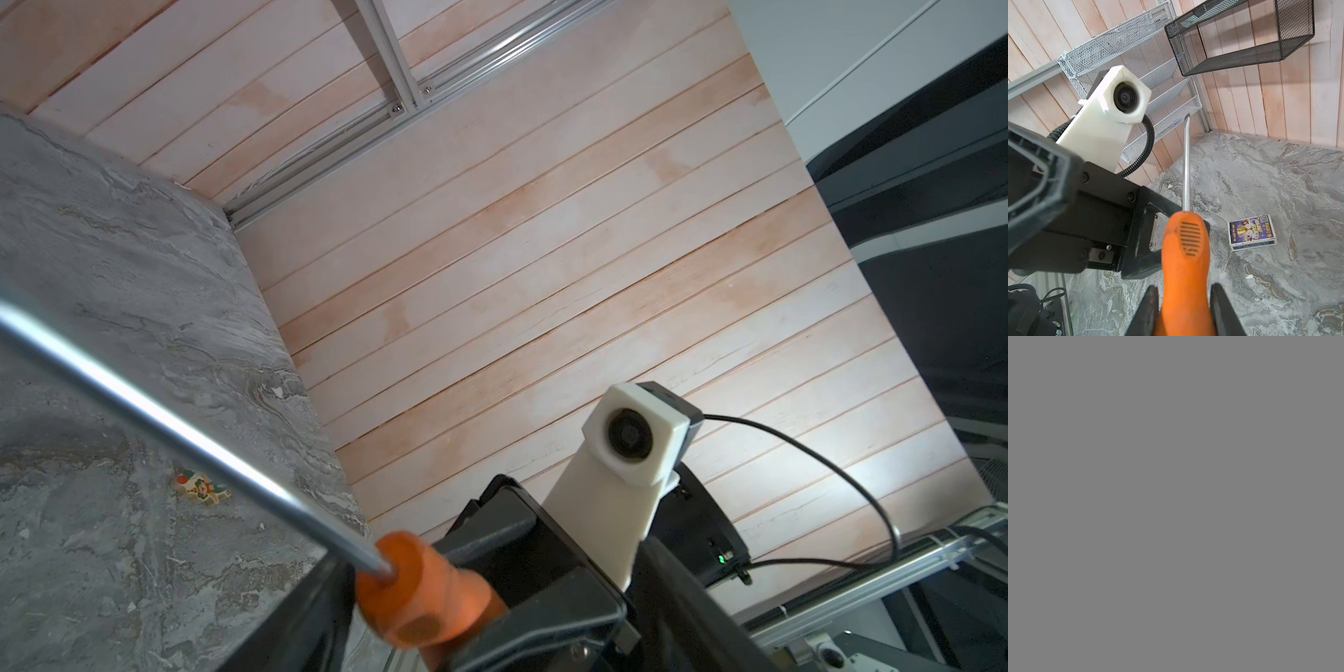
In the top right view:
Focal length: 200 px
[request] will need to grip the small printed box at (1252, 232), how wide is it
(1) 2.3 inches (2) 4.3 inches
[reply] 1
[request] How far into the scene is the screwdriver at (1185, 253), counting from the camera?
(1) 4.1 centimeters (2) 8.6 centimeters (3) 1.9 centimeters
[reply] 2
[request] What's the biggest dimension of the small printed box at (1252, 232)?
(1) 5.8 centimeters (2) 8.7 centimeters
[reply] 2
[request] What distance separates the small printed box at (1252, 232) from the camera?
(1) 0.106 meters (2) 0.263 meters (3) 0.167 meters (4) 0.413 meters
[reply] 4
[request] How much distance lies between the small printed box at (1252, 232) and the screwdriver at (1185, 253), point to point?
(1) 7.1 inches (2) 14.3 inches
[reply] 2
